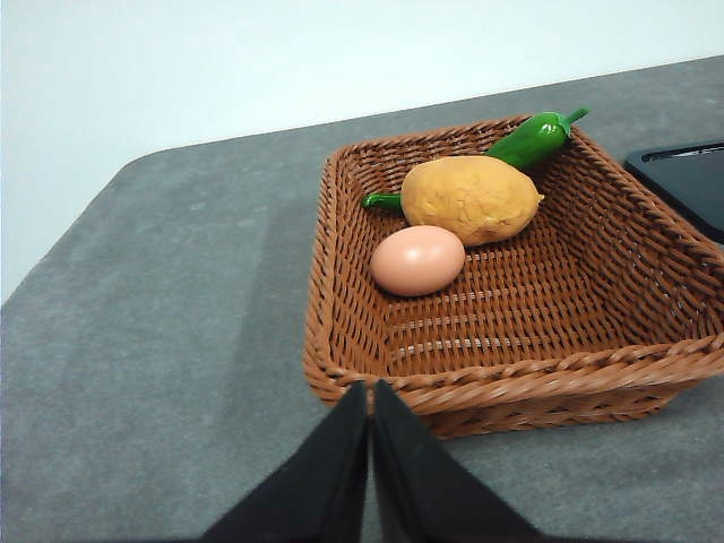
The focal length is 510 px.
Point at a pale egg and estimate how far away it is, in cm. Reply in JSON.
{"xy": [417, 259], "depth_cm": 31.0}
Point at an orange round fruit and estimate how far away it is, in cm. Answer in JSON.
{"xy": [470, 198], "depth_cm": 33.4}
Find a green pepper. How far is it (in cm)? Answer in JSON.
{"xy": [529, 138], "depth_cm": 38.1}
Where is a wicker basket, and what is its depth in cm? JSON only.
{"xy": [339, 339], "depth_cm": 24.4}
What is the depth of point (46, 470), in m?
0.27
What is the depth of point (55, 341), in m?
0.37
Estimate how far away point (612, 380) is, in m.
0.19
